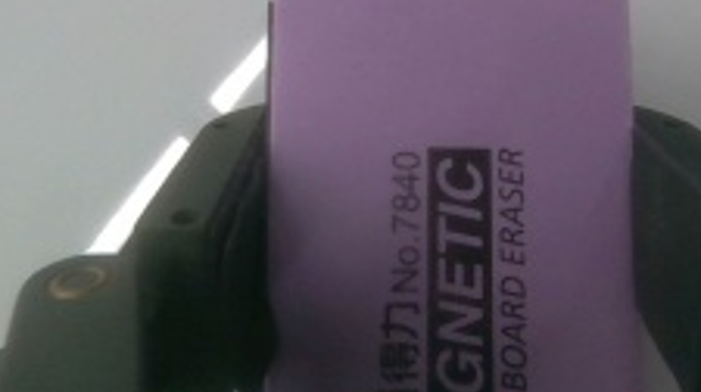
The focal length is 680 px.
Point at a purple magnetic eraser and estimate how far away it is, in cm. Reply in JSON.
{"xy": [453, 378], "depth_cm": 8.0}
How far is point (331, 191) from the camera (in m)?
0.082
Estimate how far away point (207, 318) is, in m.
0.067
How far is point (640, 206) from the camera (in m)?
0.081
